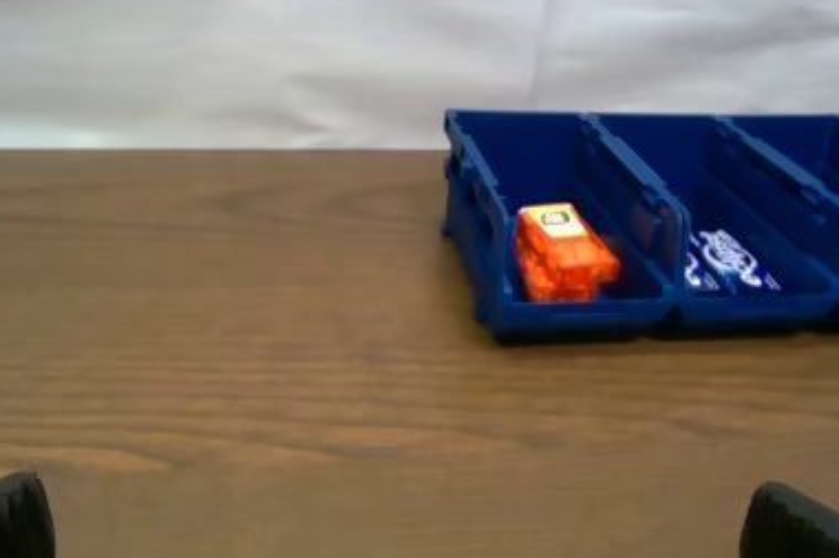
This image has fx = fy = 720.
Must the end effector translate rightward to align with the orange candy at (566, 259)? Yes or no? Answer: Yes
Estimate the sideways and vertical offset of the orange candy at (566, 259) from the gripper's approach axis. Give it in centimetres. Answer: right: 8.3 and down: 10.3
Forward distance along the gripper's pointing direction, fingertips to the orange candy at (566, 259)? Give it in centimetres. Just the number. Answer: 29.1
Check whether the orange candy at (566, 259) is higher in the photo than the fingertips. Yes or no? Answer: Yes
